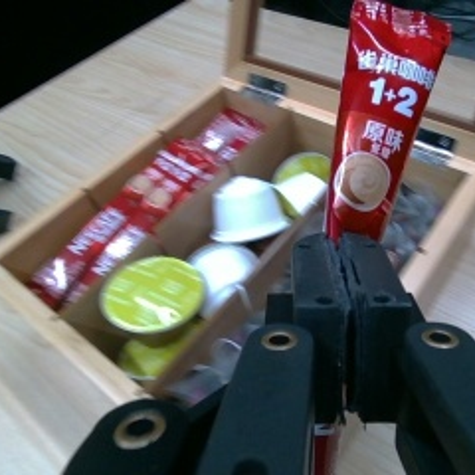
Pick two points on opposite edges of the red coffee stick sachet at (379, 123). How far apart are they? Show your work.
True span ≈ 1.8 cm
Edges: (336, 118), (417, 128)
Apparent span = √((417 − 336)² + (128 − 118)²) = 82 px
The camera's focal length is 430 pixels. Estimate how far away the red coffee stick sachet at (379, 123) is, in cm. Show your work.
Distance from the camera = focal length × true span ÷ apparent span = 430 × 1.8 ÷ 82 = 9.4 cm
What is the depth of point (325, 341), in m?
0.076
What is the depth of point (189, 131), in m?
0.337
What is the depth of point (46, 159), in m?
0.434
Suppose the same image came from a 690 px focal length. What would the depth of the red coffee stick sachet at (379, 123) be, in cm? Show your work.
Distance from the camera = focal length × true span ÷ apparent span = 690 × 1.8 ÷ 82 = 15.1 cm
